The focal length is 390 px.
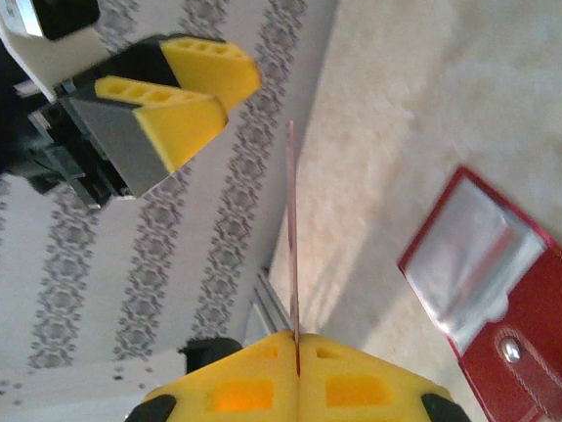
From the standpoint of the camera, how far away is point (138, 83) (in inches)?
7.65

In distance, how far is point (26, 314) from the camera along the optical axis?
0.673 meters

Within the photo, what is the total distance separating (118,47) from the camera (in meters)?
0.622

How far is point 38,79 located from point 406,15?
14.54 inches

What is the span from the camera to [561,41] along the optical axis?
0.760 ft

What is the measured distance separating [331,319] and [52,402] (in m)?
0.291

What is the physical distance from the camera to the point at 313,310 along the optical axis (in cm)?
49.9

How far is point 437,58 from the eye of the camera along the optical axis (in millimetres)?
349

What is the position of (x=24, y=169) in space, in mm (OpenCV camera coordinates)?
(-177, -28, 269)

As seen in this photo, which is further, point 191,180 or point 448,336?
point 191,180

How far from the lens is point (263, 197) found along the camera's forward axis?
735mm

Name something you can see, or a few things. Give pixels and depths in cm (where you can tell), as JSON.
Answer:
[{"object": "card", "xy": [293, 233]}, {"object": "wallet", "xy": [508, 303], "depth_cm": 22.8}]

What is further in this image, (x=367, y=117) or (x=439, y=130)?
(x=367, y=117)

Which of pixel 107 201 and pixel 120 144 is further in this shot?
pixel 107 201

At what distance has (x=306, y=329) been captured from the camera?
509mm

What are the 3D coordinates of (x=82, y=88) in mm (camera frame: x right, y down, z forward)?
(-101, -62, 197)

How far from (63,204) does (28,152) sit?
17.53 inches

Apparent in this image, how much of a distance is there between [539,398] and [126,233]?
0.643 metres
